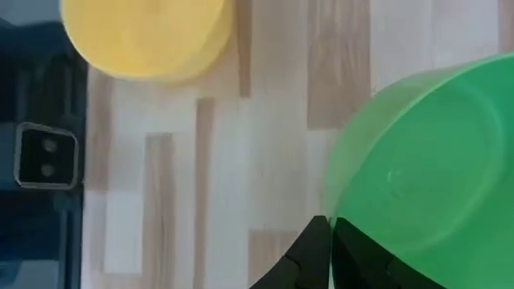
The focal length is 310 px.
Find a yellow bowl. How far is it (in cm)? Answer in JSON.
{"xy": [156, 39], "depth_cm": 24.6}
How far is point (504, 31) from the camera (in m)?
0.214
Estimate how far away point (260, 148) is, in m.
0.235
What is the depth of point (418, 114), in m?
0.135
